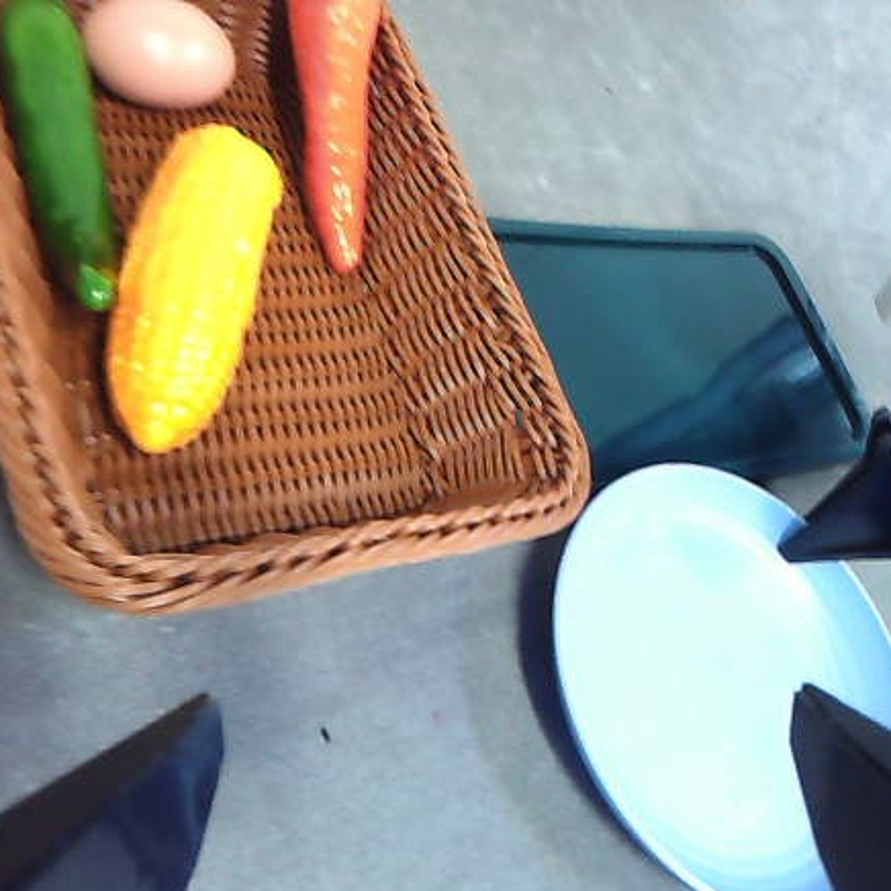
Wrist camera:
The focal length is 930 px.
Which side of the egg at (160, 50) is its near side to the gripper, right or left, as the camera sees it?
right
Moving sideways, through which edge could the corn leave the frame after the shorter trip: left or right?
left
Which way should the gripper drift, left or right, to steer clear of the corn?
right
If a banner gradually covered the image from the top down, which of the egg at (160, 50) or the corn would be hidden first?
the egg
